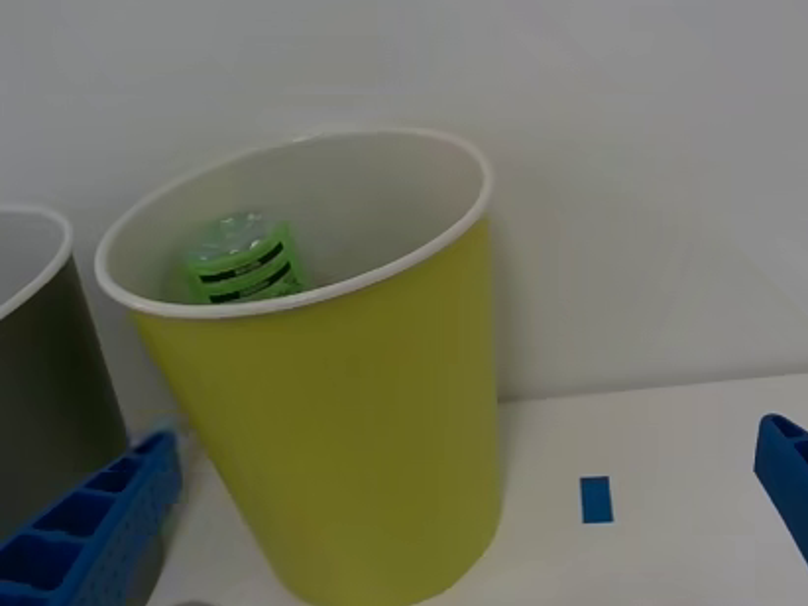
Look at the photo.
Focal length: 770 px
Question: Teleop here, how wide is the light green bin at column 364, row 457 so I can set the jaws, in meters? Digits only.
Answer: 0.170

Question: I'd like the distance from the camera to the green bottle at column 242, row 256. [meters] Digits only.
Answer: 0.439

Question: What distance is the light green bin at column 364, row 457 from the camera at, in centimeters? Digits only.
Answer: 37.8

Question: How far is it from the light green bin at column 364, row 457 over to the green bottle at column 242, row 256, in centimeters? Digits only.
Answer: 13.8

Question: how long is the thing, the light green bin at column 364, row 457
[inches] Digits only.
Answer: 10.7

